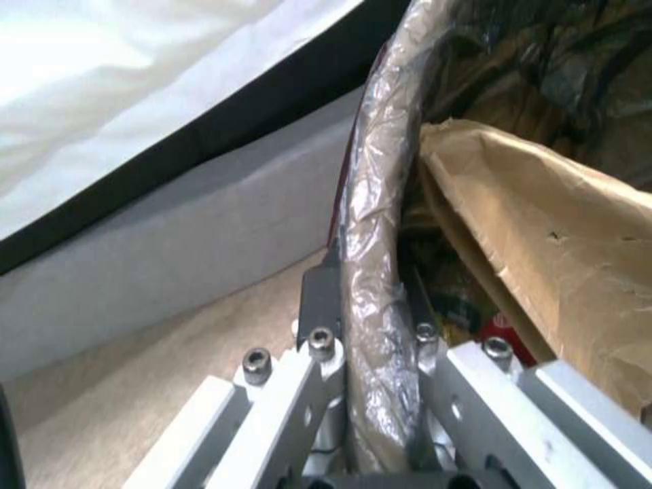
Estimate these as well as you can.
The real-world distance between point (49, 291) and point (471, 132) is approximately 49.1 centimeters.
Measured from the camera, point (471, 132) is 14.4 centimeters away.
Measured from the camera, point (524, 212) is 14.7 centimeters away.
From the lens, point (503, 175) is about 14.4 centimeters away.
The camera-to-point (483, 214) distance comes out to 14.4 centimeters.
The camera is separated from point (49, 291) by 40.9 centimeters.
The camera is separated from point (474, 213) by 14.3 centimeters.
